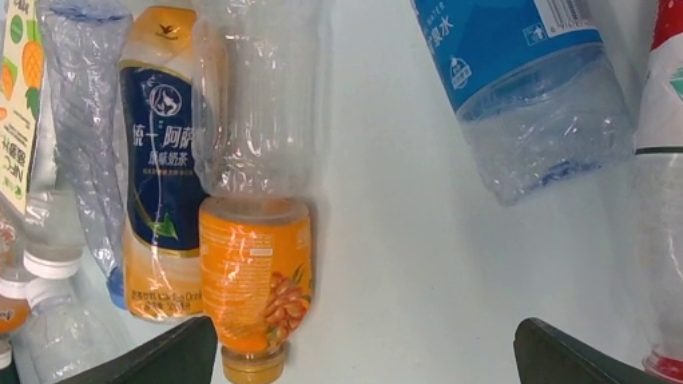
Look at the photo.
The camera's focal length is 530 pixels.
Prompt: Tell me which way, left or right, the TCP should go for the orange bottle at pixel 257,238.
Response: left

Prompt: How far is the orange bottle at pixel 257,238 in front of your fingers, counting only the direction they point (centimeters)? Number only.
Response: 11.0

